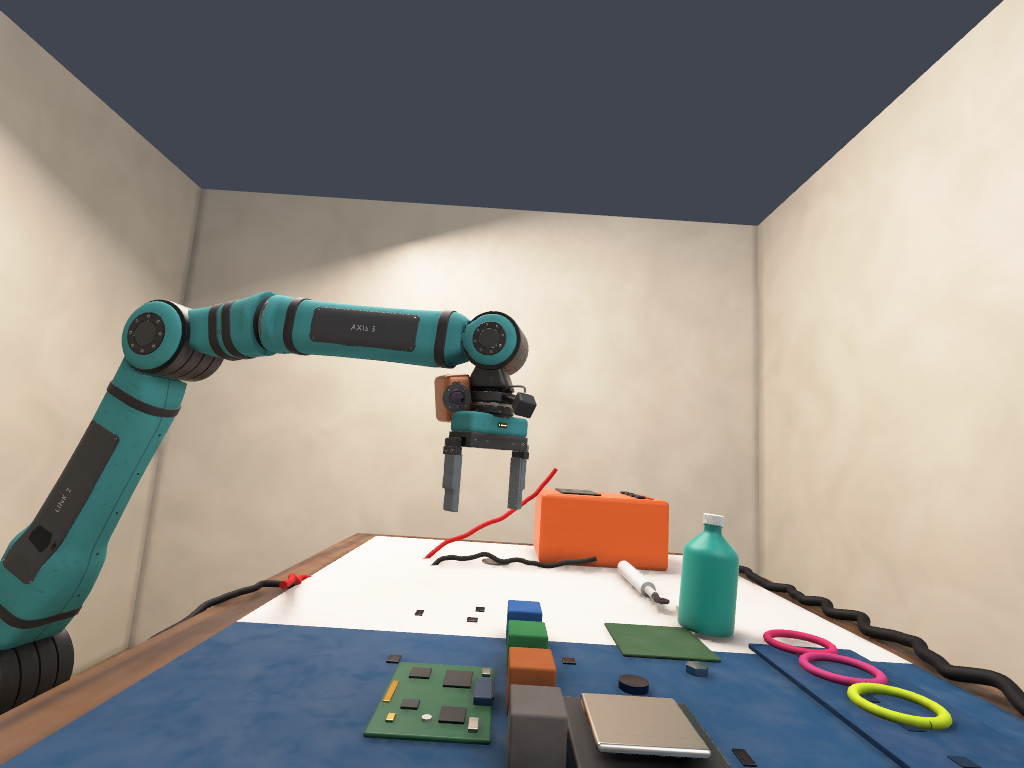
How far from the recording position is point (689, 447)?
8.796ft

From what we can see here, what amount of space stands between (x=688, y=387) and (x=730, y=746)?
7.741 feet

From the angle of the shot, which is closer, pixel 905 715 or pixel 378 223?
pixel 905 715

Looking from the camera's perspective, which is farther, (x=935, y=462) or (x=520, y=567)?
(x=935, y=462)

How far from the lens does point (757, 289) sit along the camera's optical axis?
2.809 m

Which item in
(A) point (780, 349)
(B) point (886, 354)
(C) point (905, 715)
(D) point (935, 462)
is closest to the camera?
(C) point (905, 715)

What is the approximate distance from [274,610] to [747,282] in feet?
9.046

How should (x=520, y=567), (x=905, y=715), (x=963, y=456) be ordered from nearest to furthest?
(x=905, y=715)
(x=520, y=567)
(x=963, y=456)

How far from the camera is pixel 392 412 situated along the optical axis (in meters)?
2.685

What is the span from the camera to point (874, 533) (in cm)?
181.6

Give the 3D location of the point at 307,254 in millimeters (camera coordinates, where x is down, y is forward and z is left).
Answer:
(-707, 2801, 1117)

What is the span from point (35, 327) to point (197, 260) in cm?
99.2

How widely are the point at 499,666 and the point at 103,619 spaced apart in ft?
8.493

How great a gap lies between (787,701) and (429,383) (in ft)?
7.425

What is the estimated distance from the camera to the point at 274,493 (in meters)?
2.618

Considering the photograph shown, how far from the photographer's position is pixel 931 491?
158.7 cm

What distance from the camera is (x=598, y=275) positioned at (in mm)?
2807

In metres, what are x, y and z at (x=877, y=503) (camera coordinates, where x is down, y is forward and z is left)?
(0.422, 1.811, -1.291)

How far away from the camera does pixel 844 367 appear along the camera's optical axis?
2.038 metres

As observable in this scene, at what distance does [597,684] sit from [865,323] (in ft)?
6.195

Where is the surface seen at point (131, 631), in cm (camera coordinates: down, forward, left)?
(121.3, 251.4, 186.5)

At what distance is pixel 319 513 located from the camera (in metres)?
2.607

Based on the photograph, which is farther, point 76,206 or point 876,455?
point 76,206
